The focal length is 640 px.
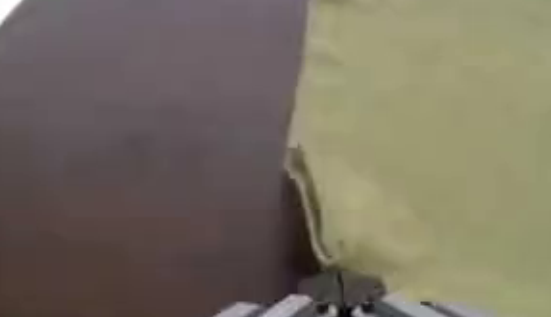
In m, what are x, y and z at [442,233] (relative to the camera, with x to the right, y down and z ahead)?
(0.080, 0.036, 0.299)

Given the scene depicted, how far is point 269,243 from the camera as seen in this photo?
0.30 m

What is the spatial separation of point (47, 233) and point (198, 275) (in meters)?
0.08

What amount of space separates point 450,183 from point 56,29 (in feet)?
0.93

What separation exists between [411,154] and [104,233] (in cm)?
16.3

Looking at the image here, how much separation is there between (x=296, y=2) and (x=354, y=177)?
0.618 ft

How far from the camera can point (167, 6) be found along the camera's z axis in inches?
18.03

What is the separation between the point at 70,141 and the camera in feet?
1.16

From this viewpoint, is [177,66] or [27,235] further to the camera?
[177,66]

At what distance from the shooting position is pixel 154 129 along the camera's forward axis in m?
0.36

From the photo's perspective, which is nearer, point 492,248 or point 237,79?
point 492,248

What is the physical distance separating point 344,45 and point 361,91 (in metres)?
0.05

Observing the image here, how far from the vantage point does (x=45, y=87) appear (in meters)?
0.39

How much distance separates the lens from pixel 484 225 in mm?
303

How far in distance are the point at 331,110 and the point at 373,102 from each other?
1.05 inches

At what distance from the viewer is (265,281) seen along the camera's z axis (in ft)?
0.92

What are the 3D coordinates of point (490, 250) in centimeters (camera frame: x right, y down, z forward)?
(10.0, 4.3, 29.1)

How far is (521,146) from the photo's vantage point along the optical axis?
0.34m

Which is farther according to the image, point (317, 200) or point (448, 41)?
point (448, 41)

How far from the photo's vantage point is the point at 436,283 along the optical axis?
10.74 inches

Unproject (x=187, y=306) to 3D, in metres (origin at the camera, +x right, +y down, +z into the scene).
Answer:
(-0.037, 0.062, 0.272)
